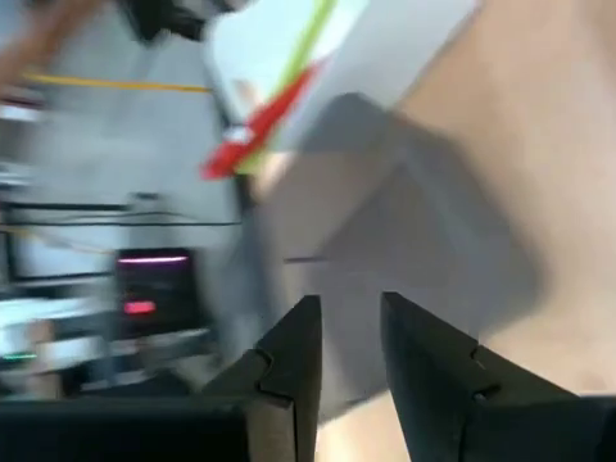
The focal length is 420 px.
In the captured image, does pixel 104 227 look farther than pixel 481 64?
Yes

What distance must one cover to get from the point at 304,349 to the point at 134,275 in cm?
246.8

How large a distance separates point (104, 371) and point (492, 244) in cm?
251.5

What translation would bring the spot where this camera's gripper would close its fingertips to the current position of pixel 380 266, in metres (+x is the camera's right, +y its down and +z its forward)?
(0.041, 0.005, 0.186)

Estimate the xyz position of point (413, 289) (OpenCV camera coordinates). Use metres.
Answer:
(0.070, 0.038, 0.272)

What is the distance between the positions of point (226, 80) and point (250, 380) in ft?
0.941

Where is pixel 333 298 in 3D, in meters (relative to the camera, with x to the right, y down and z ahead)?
(0.020, 0.054, 0.334)

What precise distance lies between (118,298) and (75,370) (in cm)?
53.6

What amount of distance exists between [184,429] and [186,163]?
8.978 feet

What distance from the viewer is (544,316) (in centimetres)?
20.9

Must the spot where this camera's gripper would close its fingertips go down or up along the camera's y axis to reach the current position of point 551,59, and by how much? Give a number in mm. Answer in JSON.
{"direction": "up", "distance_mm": 106}

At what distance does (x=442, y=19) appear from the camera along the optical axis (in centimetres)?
22.9

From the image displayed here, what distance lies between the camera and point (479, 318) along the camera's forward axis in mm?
237

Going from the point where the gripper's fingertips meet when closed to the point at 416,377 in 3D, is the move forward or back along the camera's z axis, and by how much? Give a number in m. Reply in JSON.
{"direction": "back", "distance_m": 0.031}

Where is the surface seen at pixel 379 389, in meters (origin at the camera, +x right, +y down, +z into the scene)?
(0.051, 0.114, 0.296)

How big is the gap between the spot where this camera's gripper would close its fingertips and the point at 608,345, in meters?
0.153

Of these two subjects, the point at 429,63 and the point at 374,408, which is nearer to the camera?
the point at 429,63

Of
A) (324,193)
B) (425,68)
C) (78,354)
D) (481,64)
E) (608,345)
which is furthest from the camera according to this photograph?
(78,354)

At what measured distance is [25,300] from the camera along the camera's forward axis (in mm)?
2721

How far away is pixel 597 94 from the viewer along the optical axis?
19.1 centimetres

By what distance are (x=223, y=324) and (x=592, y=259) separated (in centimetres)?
223.6

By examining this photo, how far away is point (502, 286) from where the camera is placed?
0.742 ft

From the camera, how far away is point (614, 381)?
186 millimetres

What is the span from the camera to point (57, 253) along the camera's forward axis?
2.887 metres

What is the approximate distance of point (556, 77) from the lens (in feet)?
0.670

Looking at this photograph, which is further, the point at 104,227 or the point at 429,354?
the point at 104,227

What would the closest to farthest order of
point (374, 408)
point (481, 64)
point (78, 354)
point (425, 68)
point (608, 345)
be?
point (608, 345), point (481, 64), point (425, 68), point (374, 408), point (78, 354)
